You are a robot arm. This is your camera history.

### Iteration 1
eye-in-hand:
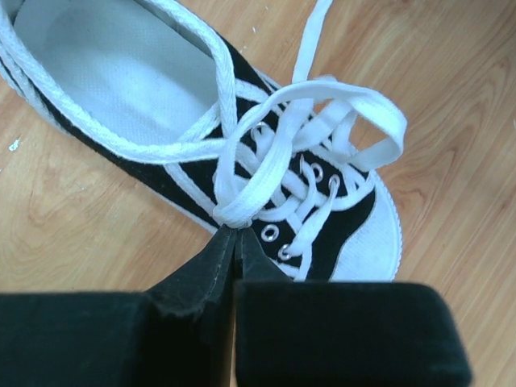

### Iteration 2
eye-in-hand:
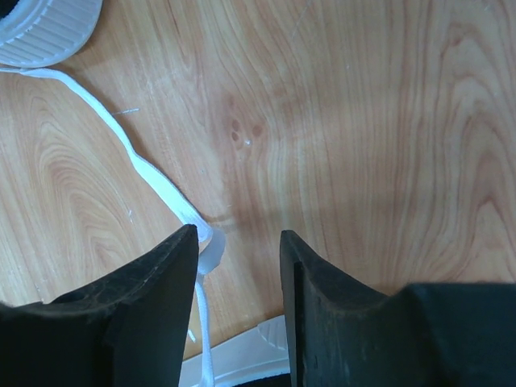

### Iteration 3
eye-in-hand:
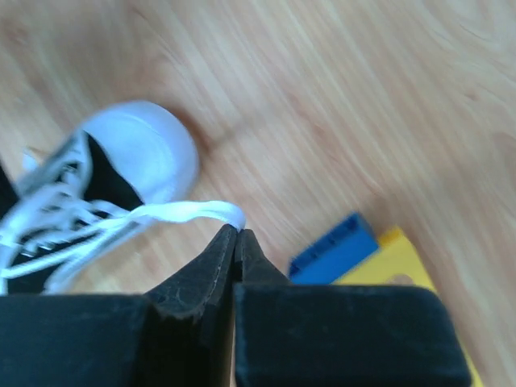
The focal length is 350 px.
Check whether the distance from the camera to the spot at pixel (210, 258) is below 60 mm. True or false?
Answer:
false
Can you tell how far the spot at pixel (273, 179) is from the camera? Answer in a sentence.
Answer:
The spot at pixel (273, 179) sits about 257 mm away.
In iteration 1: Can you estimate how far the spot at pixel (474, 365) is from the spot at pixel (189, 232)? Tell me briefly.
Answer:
Estimated: 266 mm.
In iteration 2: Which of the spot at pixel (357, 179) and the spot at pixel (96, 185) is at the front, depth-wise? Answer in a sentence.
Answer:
It's the spot at pixel (357, 179).
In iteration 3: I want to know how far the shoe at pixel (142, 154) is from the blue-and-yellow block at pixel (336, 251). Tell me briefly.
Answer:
About 144 mm apart.
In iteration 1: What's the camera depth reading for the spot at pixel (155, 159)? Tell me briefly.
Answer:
Estimated at 121 mm.
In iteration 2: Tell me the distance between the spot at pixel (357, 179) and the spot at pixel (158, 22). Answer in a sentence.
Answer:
They're about 120 mm apart.
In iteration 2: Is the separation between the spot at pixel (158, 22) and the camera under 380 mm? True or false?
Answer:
true
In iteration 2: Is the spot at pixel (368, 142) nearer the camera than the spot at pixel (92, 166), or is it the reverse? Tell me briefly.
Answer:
the spot at pixel (368, 142)
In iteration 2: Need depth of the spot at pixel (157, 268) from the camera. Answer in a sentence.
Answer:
The spot at pixel (157, 268) sits about 97 mm away.
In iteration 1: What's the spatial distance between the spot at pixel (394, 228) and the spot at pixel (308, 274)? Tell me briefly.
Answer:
approx 61 mm
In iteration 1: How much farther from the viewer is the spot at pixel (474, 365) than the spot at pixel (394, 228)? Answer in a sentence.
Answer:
Depth difference is 89 mm.
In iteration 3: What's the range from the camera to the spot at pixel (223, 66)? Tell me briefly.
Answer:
250 mm from the camera.
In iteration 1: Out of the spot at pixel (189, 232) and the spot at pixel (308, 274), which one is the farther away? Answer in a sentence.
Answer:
The spot at pixel (189, 232), it's more distant.
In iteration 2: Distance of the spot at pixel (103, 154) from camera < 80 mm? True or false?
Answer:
false
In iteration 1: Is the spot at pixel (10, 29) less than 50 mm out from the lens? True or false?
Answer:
false
